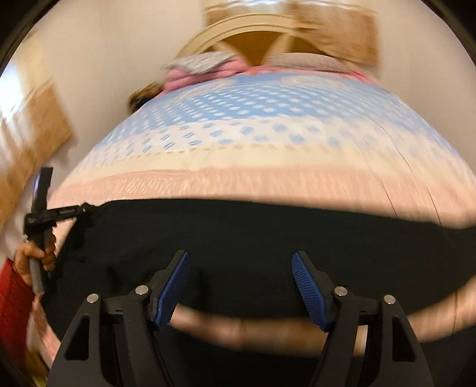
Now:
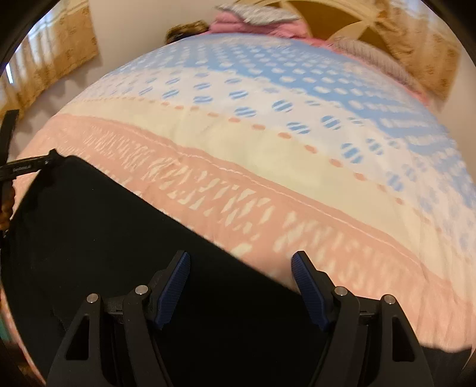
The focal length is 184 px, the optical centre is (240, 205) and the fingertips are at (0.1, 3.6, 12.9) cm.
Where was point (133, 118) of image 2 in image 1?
[148, 166]
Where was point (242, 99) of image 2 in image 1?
[220, 135]
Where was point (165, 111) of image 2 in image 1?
[173, 156]
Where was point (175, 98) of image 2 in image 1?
[175, 147]
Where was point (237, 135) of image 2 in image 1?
[228, 155]
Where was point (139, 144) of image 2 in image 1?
[165, 178]
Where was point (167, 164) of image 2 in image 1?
[192, 180]
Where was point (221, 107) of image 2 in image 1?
[209, 143]
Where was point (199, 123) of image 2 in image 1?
[200, 155]
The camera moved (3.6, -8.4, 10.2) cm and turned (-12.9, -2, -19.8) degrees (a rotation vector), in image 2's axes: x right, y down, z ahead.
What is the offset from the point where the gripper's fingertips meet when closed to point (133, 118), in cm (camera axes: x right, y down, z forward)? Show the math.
Match in image 1: (148, 166)
Lens distortion: too large to triangulate
Depth by eye: about 22.7 cm
Right of the camera: about -16.7 cm
Down from the camera: about -13.6 cm
From the fingertips = (right, down, depth) - fingertips = (-16.7, -13.6, 22.7) - (0.1, 3.6, 12.9) = (-16.8, -17.2, 9.8) cm
Is that point where the fingertips would close? no
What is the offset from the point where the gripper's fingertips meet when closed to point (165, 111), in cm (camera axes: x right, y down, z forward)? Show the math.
Match in image 1: (173, 156)
Lens distortion: too large to triangulate
Depth by eye: about 22.9 cm
Right of the camera: about -10.9 cm
Down from the camera: about -13.7 cm
From the fingertips = (right, down, depth) - fingertips = (-10.9, -13.7, 22.9) - (0.1, 3.6, 12.9) = (-11.0, -17.3, 10.0) cm
Is that point where the fingertips would close? no
